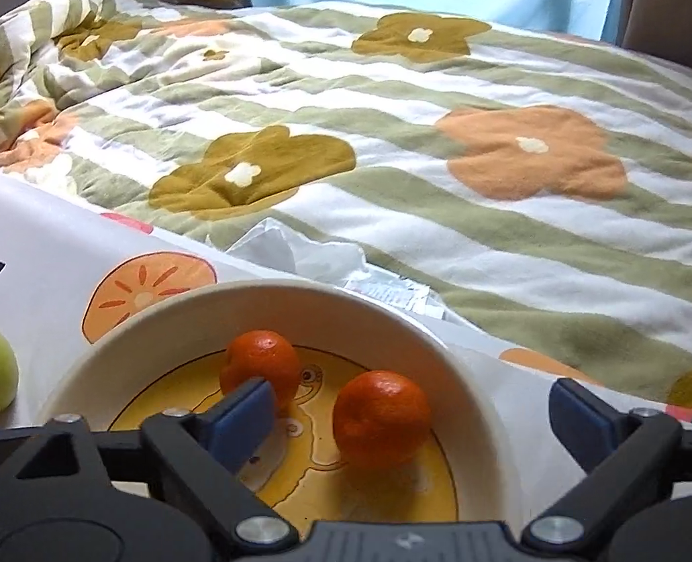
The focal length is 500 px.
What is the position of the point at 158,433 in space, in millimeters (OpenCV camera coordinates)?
(-37, 29, 88)

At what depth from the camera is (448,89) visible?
0.812 meters

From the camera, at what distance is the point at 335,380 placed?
0.225m

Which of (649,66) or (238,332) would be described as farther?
(649,66)

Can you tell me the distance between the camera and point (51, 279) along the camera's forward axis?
30.5 centimetres

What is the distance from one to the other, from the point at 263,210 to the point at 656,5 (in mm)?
1065

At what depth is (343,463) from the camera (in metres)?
0.198

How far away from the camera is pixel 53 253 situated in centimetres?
32.4

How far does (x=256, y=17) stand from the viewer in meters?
1.125

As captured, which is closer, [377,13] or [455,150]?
[455,150]

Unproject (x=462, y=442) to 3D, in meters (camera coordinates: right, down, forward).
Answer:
(0.043, 0.062, 0.181)

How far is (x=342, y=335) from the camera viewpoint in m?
0.226

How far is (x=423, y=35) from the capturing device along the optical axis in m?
0.983

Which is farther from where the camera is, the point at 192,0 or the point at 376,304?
the point at 192,0

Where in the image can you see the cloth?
(46, 237)

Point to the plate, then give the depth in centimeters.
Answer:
(489, 412), 17.5 centimeters

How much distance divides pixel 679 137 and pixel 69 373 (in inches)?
34.33

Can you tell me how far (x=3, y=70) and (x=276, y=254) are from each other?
0.972 meters

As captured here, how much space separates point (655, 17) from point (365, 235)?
999mm
